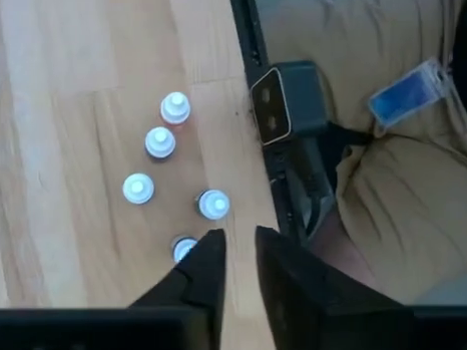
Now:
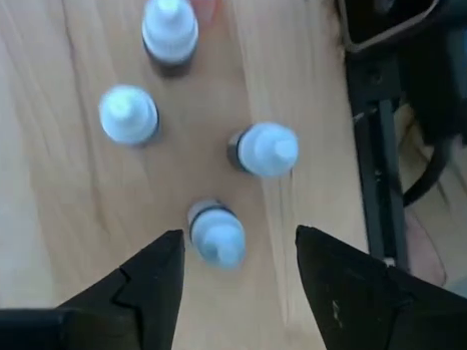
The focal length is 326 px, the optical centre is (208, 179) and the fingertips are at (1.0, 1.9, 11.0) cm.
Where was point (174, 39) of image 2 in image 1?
[163, 150]
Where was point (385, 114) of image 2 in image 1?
[290, 178]
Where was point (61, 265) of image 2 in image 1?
[91, 279]
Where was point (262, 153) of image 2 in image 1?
[209, 207]
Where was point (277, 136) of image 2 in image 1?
[217, 197]
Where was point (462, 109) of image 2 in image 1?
[316, 179]
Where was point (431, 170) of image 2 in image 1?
[314, 213]
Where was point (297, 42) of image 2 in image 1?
[233, 139]
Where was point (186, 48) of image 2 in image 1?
[170, 150]
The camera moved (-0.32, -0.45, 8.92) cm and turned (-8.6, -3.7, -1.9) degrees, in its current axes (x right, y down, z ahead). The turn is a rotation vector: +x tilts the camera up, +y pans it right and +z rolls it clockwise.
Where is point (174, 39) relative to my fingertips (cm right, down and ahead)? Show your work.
Same point in image 1: (163, 150)
Lens distortion: small
With the camera's turn undone = (163, 150) rotated by (8.6, 3.7, 1.9) degrees = (185, 99)
Disparity in y = 99 - 39 = 60 px
Pixels from centre = 99 - 179 = -80 px
Depth = (focal length · move down - pixels from centre · move ahead) / disparity = (326 · (-0.45) - (-80) · 8.92) / 60 = (-146.7 - (-713.6)) / 60 = 566.9 / 60 = 9.4 cm
Right of the camera = (x - centre x) · depth / focal length = (174 - 208) · 9.4 / 326 = -1.0 cm
Down from the camera = (y - centre y) · depth / focal length = (39 - 179) · 9.4 / 326 = -4.0 cm
From the fingertips = (right, down, depth) - fingertips = (-1.0, -4.0, 9.4) - (1.0, 1.9, 11.0) = (-2.0, -5.9, -1.6) cm
Would the fingertips close on that exact spot? no
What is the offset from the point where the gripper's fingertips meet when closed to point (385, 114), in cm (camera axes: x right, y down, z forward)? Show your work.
Same point in image 1: (290, 178)
Lens distortion: small
With the camera's turn undone = (290, 178) rotated by (8.6, 3.7, 1.9) degrees = (315, 131)
Disparity in x = 315 - 385 = -70 px
Pixels from centre = 315 - 208 = 107 px
Depth = (focal length · move right - pixels from centre · move ahead) / disparity = (326 · (-0.32) - 107 · 8.92) / (-70) = (-104.32 - 954.44) / (-70) = -1058.76 / (-70) = 15.1 cm
Right of the camera = (x - centre x) · depth / focal length = (385 - 208) · 15.1 / 326 = 8.2 cm
Down from the camera = (y - centre y) · depth / focal length = (114 - 179) · 15.1 / 326 = -3.0 cm
From the fingertips = (right, down, depth) - fingertips = (8.2, -3.0, 15.1) - (1.0, 1.9, 11.0) = (7.2, -4.9, 4.1) cm
Would the fingertips close on that exact spot? no
